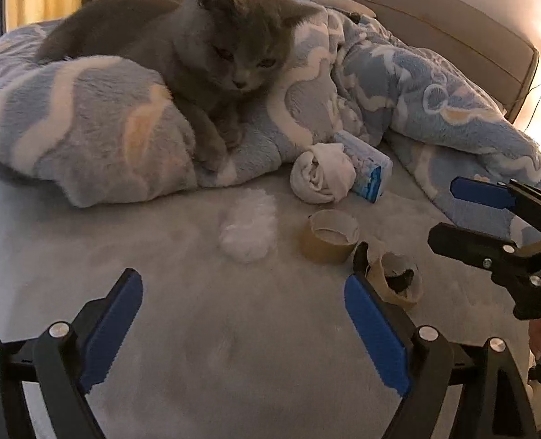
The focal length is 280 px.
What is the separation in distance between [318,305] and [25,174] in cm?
20.4

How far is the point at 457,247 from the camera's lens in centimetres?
12.8

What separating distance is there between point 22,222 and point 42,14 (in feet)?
5.50

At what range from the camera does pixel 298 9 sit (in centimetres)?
18.4

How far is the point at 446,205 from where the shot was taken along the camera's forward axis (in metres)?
0.32

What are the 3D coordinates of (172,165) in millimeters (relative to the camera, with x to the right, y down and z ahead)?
(-70, -39, 191)

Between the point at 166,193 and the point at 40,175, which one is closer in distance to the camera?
the point at 40,175

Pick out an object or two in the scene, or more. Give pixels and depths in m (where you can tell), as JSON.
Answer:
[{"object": "brown cardboard tape ring", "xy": [329, 236]}, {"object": "fluffy white wad", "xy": [249, 226], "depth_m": 0.186}, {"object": "fleecy blanket", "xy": [404, 91], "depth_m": 0.320}, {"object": "bed", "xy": [198, 351], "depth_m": 0.135}, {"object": "rolled white sock", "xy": [322, 173], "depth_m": 0.241}, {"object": "grey cat", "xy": [198, 50], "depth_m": 0.178}]

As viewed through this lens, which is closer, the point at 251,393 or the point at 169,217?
the point at 251,393

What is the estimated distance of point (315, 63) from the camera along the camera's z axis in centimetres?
27.9

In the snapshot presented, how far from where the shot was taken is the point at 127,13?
21.0 centimetres

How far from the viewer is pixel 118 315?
3.27 inches

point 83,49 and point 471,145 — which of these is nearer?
point 83,49

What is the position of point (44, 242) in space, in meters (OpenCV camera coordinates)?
(-0.154, 0.019, 0.148)

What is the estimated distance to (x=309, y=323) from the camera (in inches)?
6.62

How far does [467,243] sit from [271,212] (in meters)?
0.14

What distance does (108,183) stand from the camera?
154 mm

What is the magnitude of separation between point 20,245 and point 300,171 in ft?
0.79
